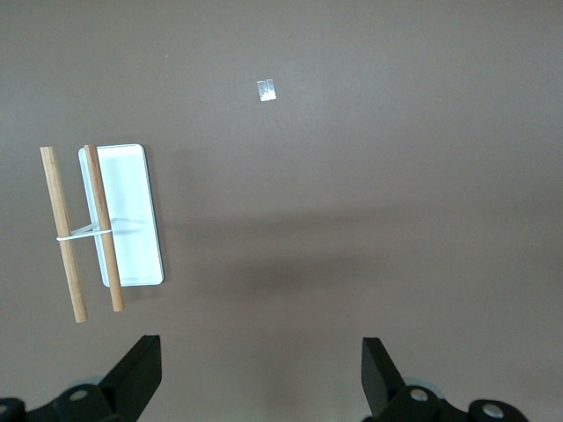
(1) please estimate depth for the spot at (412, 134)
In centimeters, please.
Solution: Its depth is about 53.5 centimeters.
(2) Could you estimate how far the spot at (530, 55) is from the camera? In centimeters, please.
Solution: Roughly 50.7 centimeters.
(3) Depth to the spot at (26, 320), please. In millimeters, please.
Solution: The spot at (26, 320) sits about 619 millimeters away.
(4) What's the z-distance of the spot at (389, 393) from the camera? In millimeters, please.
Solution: It's about 113 millimeters away.
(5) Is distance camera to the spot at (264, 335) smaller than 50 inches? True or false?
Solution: True
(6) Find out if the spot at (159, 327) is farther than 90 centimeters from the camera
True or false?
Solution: False
